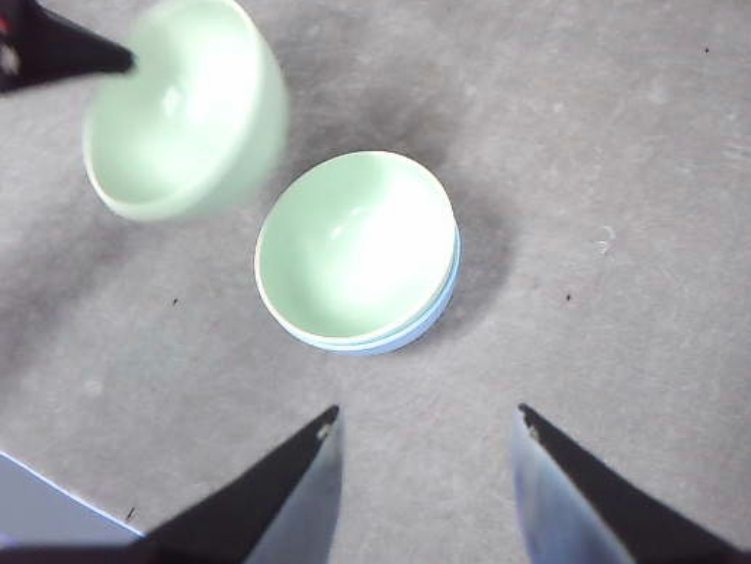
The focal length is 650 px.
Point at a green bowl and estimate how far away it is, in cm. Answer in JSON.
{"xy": [183, 134], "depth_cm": 44.8}
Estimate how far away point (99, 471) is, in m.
0.458
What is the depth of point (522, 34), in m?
0.561
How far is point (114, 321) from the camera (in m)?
0.513
